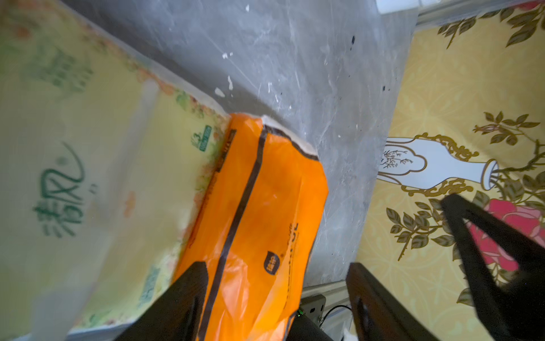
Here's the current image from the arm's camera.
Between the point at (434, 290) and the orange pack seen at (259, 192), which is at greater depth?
point at (434, 290)
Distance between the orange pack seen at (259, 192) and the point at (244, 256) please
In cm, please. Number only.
3.7
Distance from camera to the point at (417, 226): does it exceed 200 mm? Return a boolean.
true
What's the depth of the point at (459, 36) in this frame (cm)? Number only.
52.3
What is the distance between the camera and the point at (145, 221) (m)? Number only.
0.094
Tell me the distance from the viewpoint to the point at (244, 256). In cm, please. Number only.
11.4
